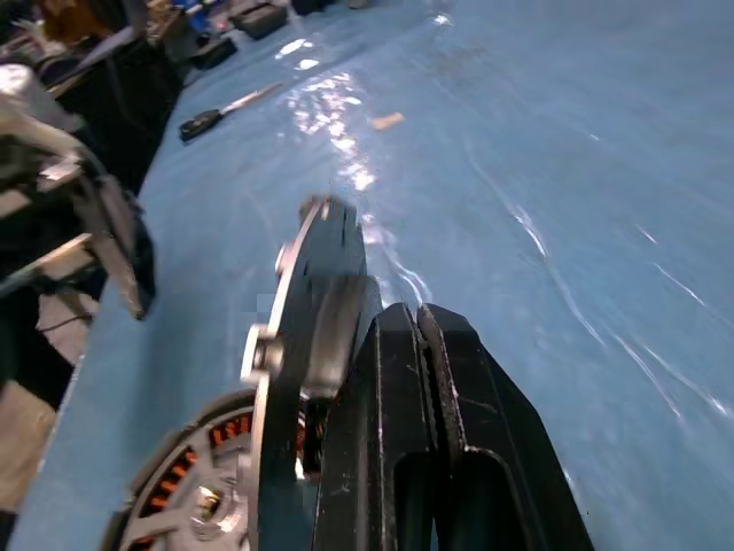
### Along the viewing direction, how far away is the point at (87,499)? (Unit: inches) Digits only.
9.1

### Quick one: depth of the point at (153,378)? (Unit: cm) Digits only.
28.0

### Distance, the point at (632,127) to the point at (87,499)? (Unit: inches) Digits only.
14.5

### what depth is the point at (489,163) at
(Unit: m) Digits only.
0.303

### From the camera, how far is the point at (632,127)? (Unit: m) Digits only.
0.271

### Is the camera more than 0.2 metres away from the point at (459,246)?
Yes.

